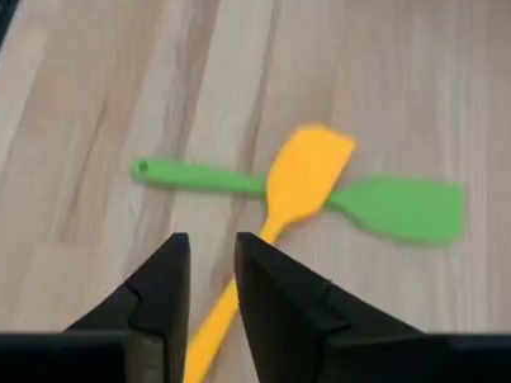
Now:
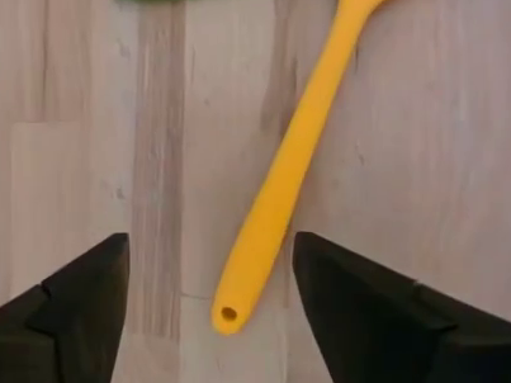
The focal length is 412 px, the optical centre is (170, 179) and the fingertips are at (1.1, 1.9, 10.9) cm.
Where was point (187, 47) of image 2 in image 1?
[172, 219]
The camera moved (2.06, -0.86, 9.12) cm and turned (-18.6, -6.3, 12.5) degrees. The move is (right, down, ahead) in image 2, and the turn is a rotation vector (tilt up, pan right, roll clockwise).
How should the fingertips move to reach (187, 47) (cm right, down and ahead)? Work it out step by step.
Match in image 1: (172, 219)
Lens distortion: small
With the camera's turn undone = (172, 219) rotated by (18.6, 6.3, -12.5) degrees = (212, 78)
Shift in y = 78 - 47 = 31 px
Pixels from centre = 78 - 179 = -101 px
Depth = (focal length * move down - pixels from centre * move ahead) / shift = (412 * (-0.86) - (-101) * 9.12) / 31 = (-354.32 - (-921.12)) / 31 = 566.8 / 31 = 18.3 cm
Right of the camera = (x - centre x) * depth / focal length = (187 - 170) * 18.3 / 412 = 0.8 cm
Down from the camera = (y - centre y) * depth / focal length = (47 - 179) * 18.3 / 412 = -5.9 cm
From the fingertips = (right, down, depth) - fingertips = (0.8, -5.9, 18.3) - (1.1, 1.9, 10.9) = (-0.3, -7.8, 7.4) cm
Would the fingertips close on that exact spot? no
